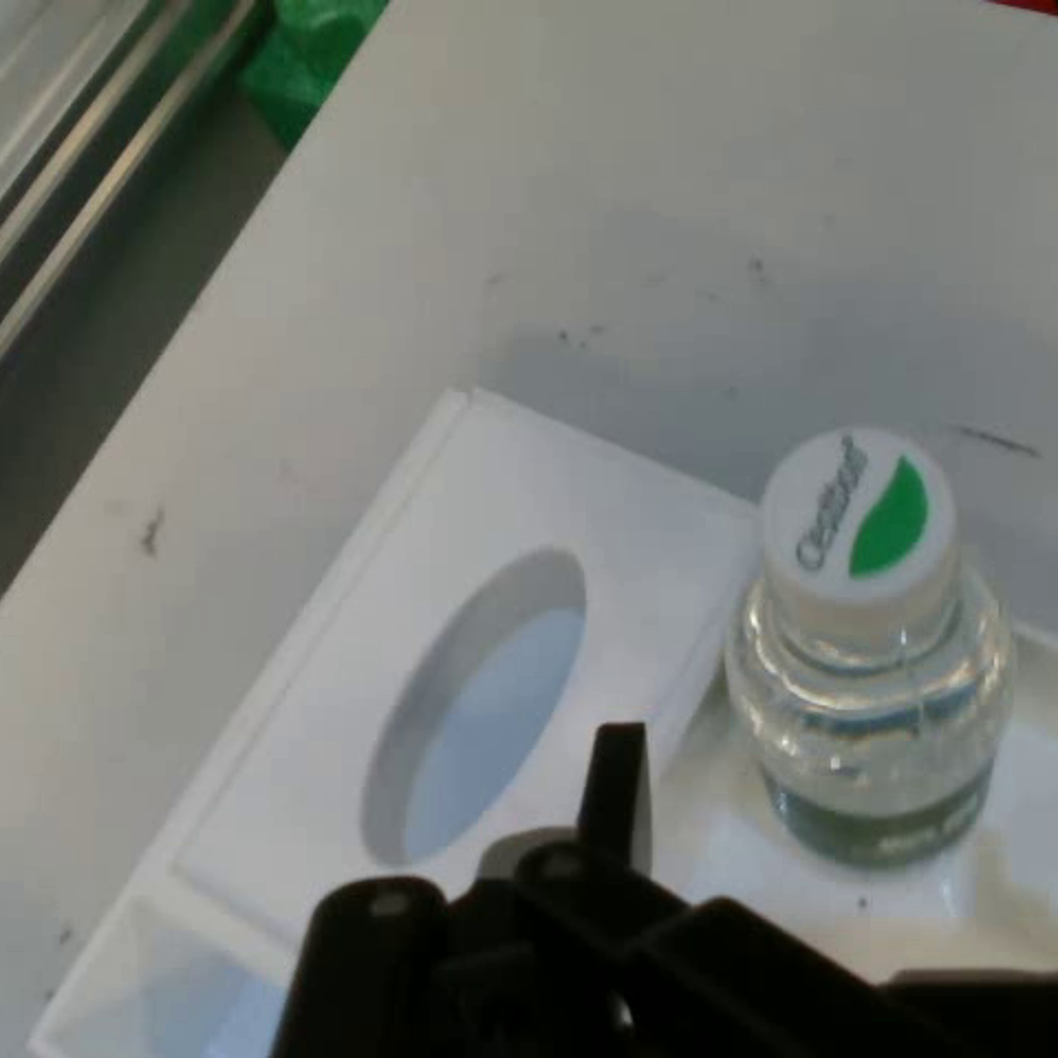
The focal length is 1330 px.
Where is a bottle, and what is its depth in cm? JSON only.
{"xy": [871, 662], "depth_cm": 23.4}
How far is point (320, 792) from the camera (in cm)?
33.4
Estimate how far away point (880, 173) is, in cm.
47.7
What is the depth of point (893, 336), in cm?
44.9
